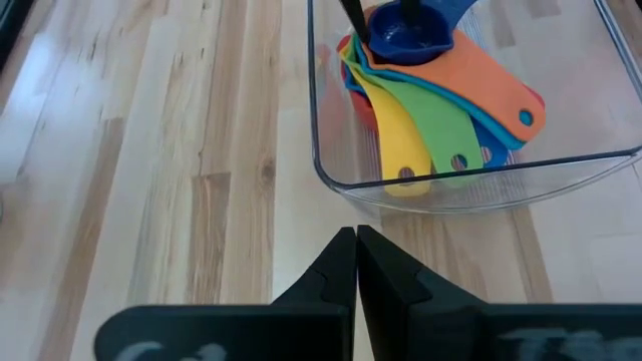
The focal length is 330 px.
What's the depth of point 95,329 in this frame?
Answer: 270 millimeters
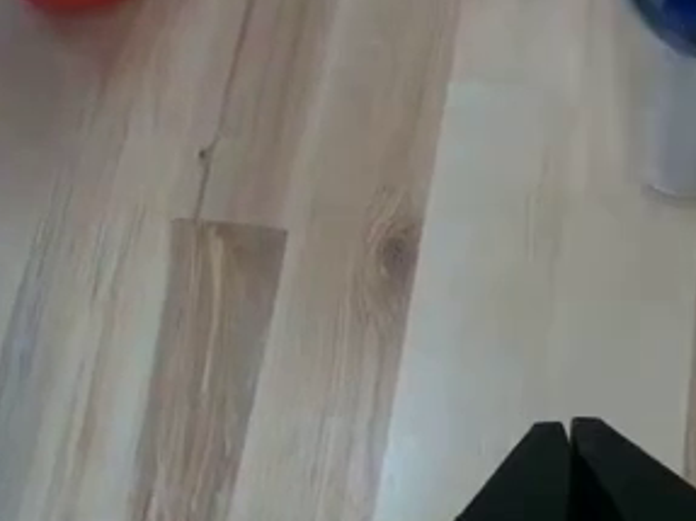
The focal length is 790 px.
What's the depth of point 185,294 in this frame?
Answer: 267 millimeters
